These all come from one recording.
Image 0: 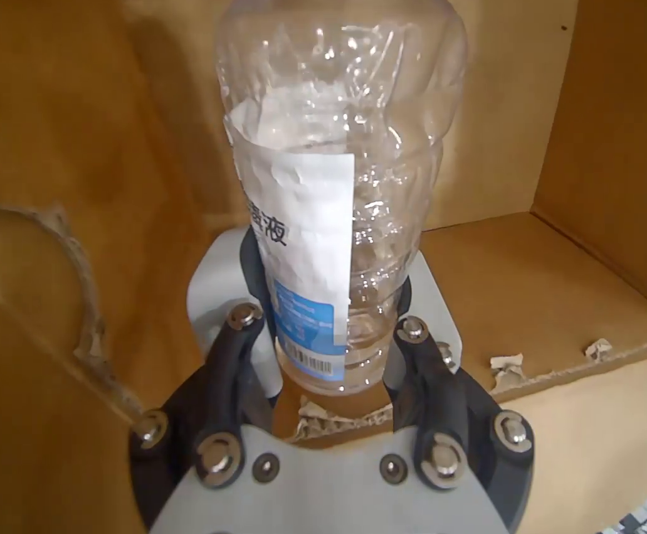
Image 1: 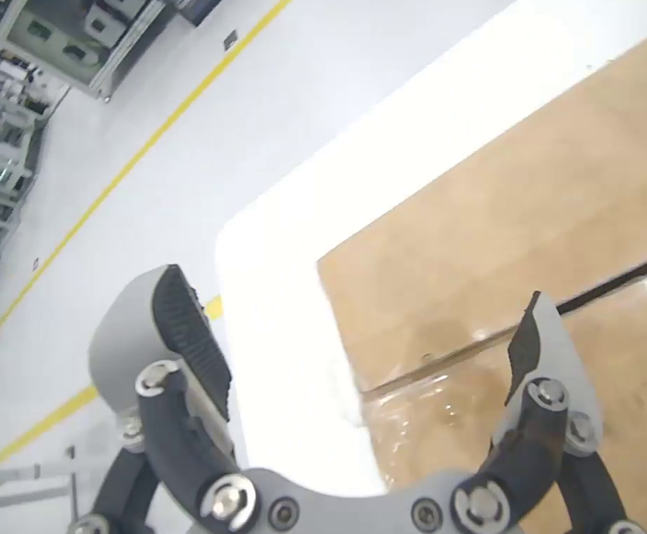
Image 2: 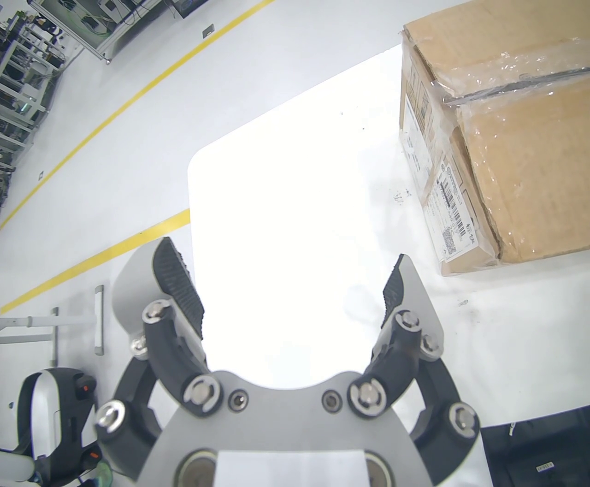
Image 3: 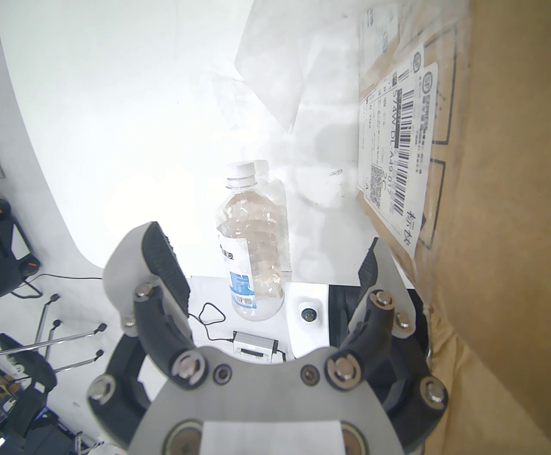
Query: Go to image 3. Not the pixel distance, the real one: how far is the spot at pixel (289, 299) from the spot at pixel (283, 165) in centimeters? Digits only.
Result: 52.5
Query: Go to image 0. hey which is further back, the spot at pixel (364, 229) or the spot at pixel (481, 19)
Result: spot at pixel (481, 19)
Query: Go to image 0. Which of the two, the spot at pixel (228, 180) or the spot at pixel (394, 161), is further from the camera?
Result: spot at pixel (228, 180)
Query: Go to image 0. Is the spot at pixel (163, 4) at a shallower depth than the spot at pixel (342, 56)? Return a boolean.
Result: false
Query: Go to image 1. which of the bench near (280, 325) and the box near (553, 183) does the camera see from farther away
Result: bench
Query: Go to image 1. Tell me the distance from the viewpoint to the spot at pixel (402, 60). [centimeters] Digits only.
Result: 130.3
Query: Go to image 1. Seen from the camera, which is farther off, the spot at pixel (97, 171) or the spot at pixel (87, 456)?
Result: spot at pixel (97, 171)
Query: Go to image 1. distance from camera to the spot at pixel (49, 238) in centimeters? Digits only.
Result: 312.6
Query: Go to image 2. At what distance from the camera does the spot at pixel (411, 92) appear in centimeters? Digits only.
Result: 22.9
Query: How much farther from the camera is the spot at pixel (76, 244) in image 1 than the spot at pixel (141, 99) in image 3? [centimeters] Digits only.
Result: 250.1
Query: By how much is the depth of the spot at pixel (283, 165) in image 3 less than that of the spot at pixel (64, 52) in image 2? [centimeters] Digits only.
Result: 302.4
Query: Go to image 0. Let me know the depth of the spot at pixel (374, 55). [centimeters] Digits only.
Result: 5.9
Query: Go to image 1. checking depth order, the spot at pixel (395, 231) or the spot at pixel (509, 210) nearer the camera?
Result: spot at pixel (509, 210)
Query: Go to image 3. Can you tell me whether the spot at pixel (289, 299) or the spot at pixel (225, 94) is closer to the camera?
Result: spot at pixel (225, 94)
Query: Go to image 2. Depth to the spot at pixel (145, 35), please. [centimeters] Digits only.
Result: 213.2
